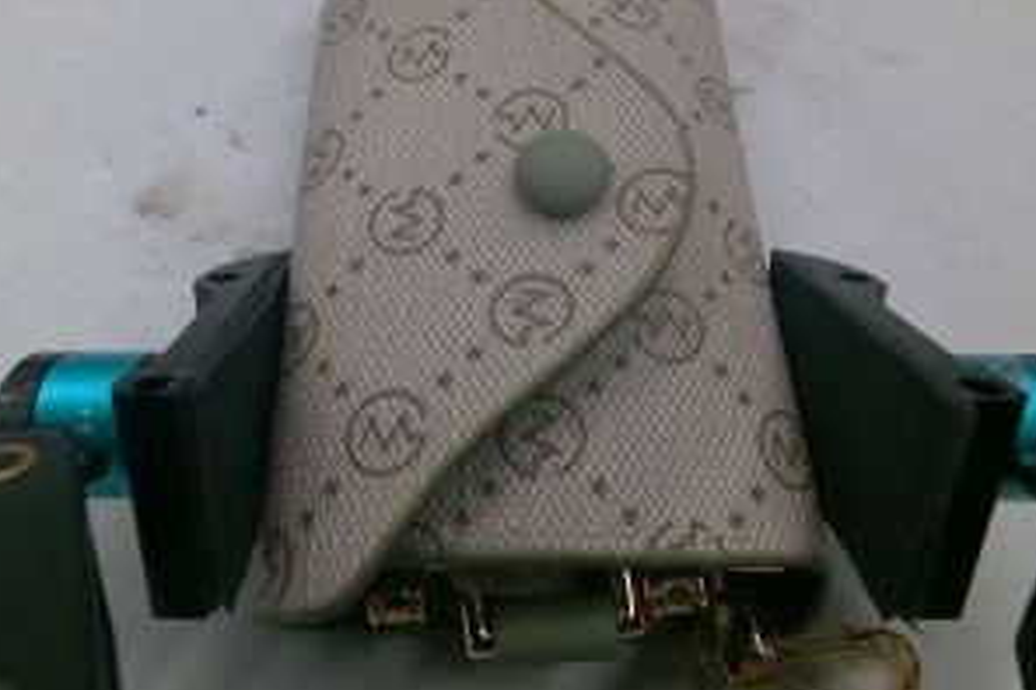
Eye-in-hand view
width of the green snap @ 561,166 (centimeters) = 1.0
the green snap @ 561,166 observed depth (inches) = 3.3
